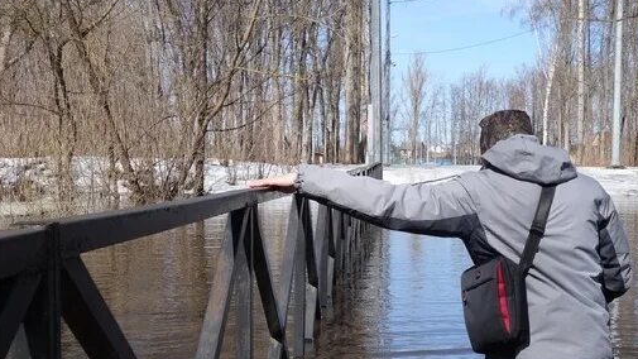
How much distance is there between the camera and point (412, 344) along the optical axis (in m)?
7.12

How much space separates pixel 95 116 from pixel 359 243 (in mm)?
5615

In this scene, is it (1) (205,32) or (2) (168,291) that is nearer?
(2) (168,291)

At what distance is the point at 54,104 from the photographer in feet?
59.8

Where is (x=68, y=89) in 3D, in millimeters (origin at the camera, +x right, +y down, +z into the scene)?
(-4315, -1566, 18544)

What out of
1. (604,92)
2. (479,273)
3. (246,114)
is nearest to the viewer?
(479,273)

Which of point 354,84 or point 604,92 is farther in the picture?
point 604,92

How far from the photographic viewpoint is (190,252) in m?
13.3

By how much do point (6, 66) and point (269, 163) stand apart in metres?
7.57

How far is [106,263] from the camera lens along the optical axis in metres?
11.9

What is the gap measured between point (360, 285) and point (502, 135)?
6.20 metres

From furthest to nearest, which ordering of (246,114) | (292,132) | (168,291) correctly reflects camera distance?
(292,132)
(246,114)
(168,291)

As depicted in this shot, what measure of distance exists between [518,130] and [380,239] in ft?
38.4

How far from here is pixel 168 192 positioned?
59.1 ft

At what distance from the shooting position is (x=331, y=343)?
7.33 meters

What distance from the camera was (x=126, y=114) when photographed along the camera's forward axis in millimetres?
17337

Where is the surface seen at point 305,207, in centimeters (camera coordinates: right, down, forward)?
(-8, 17, 620)

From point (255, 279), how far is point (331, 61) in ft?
138

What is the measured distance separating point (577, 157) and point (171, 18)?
99.8 feet

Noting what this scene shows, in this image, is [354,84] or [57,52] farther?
[354,84]

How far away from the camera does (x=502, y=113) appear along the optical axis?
451 centimetres

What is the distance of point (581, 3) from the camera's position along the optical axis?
137ft

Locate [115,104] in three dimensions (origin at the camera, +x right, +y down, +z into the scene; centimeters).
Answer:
(-324, -120, 1701)
